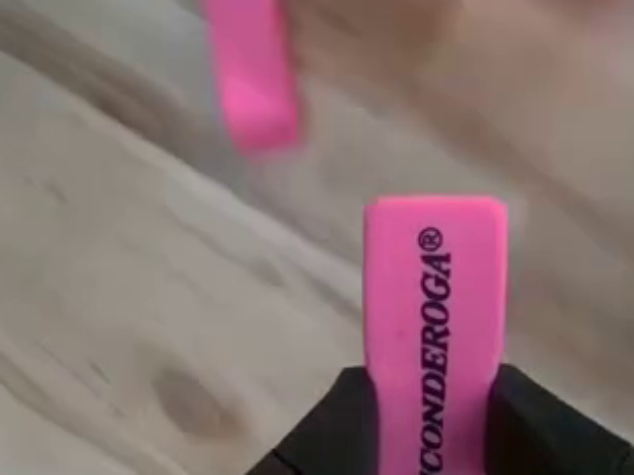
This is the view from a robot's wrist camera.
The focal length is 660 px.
Euclidean distance the pink eraser at <437, 321> to the spot at pixel <472, 9> - 134 mm.
measured depth of the pink eraser at <437, 321> - 93 mm.
sensor-to-spot at pixel <92, 295> distance - 226 mm.
spatial distance the spot at pixel <86, 187> to the spot at pixel <529, 447> - 188 mm.
nearest pick (the spot at pixel <187, 110>, the spot at pixel <368, 295>) - The spot at pixel <368, 295>.
